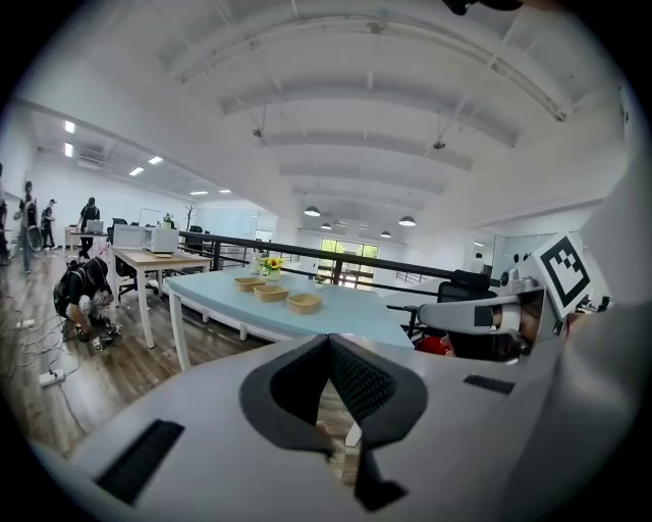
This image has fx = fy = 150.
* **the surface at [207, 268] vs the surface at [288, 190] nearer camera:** the surface at [207, 268]
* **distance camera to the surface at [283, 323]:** 0.50 metres
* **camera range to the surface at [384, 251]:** 6.15 metres
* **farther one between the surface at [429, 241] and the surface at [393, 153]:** the surface at [429, 241]
